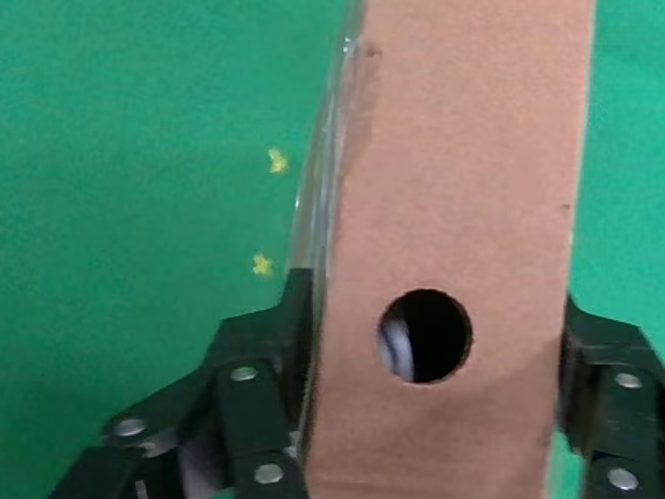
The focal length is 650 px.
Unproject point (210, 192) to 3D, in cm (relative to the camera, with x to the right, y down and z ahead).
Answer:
(-6.7, -3.1, 36.4)

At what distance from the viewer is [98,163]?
361 mm

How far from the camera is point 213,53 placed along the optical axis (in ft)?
1.225

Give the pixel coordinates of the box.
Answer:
(451,154)

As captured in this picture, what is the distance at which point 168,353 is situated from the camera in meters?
0.353

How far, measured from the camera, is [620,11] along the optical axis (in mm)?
405

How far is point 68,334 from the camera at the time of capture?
35.1cm

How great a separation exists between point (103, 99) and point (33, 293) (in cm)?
11.0

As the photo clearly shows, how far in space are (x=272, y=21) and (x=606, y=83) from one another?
0.692ft

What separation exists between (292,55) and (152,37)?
77 mm

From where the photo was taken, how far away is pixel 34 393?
1.141 ft

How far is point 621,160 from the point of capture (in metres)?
0.395

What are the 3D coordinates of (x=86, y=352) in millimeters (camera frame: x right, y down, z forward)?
(-130, 55, 351)

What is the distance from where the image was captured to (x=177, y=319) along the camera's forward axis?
1.167ft

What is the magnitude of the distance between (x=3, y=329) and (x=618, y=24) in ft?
1.331
